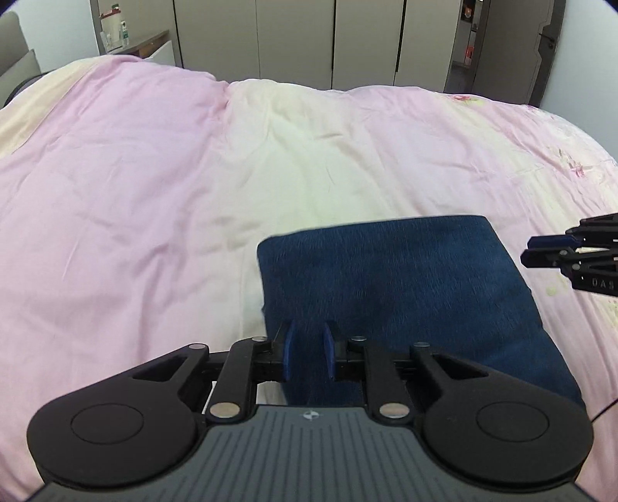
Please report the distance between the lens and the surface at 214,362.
~88 millimetres
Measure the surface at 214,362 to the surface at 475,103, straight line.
~792 millimetres
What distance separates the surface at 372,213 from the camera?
~311 millimetres
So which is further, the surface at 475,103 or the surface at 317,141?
the surface at 475,103
